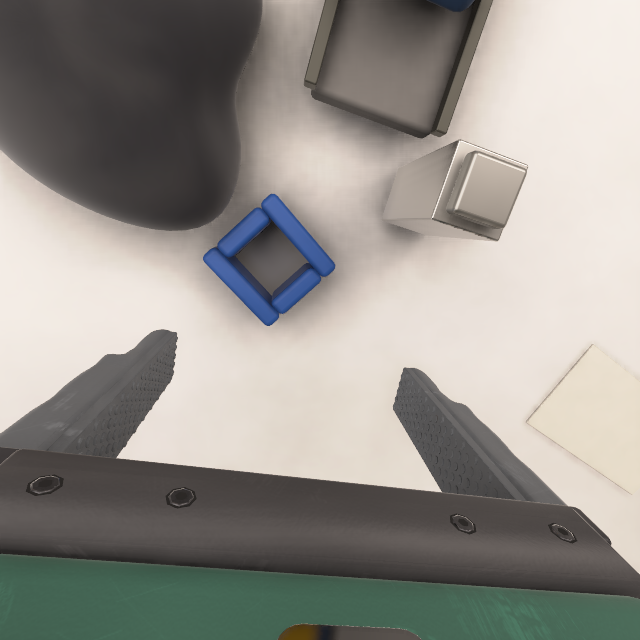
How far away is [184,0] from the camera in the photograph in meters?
0.15

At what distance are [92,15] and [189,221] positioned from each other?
0.08m

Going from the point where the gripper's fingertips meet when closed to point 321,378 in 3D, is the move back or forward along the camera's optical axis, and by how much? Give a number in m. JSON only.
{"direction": "forward", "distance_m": 0.058}

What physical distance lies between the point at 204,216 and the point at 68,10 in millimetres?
86

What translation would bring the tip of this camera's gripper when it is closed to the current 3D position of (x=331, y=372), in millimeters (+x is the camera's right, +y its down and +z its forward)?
(22, 8, 57)

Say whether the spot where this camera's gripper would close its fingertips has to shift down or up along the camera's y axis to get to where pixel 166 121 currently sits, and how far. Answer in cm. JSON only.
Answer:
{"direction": "up", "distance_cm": 10.7}

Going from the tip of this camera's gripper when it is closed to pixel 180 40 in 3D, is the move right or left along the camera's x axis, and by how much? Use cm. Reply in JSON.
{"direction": "left", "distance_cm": 4.1}

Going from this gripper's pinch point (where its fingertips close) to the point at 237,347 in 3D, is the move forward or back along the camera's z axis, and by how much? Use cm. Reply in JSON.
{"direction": "forward", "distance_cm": 4.7}

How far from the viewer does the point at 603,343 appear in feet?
0.84

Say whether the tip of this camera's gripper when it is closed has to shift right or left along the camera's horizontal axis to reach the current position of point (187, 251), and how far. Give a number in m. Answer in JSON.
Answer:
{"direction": "left", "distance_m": 0.062}

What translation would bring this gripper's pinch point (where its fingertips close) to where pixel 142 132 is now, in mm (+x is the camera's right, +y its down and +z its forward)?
(-58, -102, -33)

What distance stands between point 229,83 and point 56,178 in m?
0.09

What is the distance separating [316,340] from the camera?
23.4 cm

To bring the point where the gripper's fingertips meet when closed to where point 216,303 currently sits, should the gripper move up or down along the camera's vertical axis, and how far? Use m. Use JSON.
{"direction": "up", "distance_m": 0.036}

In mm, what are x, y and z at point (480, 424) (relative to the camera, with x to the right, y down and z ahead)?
(59, 39, 137)

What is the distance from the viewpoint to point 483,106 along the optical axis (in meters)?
0.21

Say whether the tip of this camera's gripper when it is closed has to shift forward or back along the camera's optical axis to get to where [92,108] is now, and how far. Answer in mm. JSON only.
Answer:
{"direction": "back", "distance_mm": 36}

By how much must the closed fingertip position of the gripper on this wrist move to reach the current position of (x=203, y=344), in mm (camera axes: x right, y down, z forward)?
(-57, -11, 44)

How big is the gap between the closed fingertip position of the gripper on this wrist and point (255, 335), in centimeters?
5.5

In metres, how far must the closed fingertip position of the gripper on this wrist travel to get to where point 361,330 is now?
0.07
